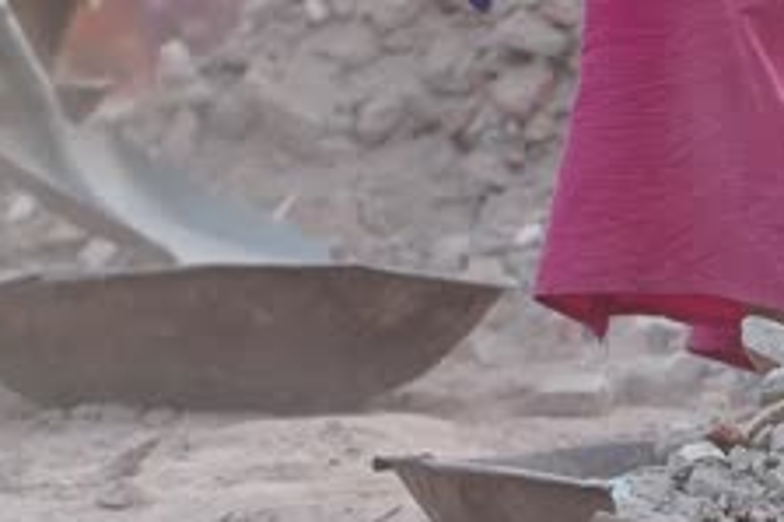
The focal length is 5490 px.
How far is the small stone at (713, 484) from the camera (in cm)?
783.6
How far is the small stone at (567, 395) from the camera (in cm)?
1362.5
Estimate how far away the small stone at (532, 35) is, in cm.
1743.7
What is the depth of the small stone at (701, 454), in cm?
795.7
